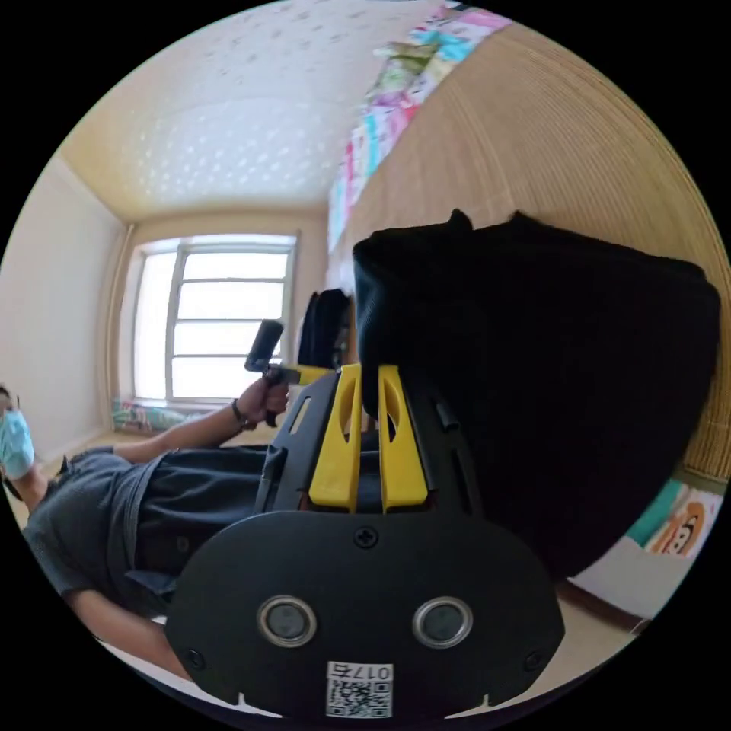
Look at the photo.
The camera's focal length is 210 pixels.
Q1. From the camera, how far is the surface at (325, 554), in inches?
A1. Around 1.6 inches

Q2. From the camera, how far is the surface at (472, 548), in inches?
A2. Around 1.6 inches

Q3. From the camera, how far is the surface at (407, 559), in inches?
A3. Around 1.6 inches

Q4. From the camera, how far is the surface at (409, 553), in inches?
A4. Around 1.6 inches

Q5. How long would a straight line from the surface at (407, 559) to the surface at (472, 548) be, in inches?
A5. Around 0.7 inches

